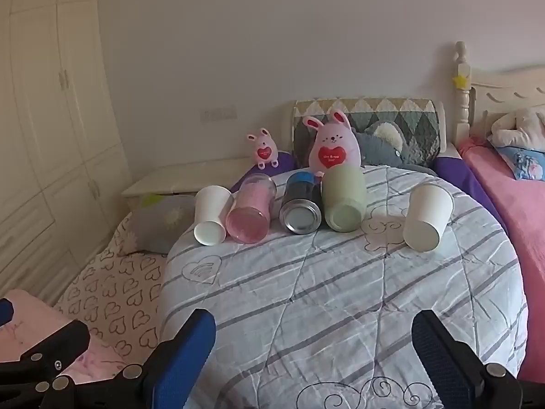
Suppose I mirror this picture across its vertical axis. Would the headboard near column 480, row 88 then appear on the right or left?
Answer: Left
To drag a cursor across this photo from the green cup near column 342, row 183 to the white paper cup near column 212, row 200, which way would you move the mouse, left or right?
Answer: Left
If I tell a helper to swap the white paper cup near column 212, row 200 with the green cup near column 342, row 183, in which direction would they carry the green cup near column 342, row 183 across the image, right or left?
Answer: Left
